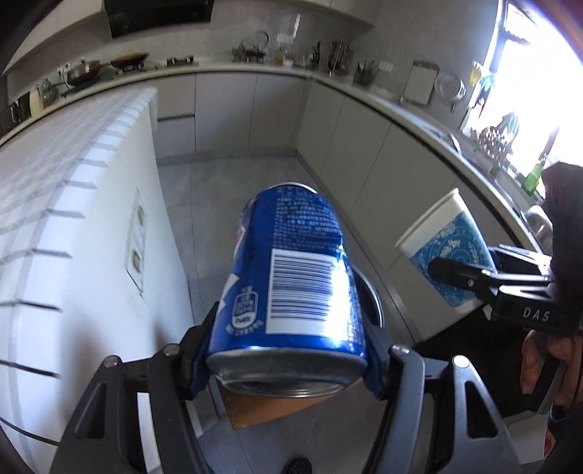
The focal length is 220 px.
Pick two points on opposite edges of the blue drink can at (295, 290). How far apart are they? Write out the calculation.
Actual span ≈ 5.6 cm
Opposite edges: (225, 285), (357, 295)
Span in the image = √((357 − 225)² + (295 − 285)²) = 132 px
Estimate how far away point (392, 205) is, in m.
1.021
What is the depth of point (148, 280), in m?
0.358
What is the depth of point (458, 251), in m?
0.128
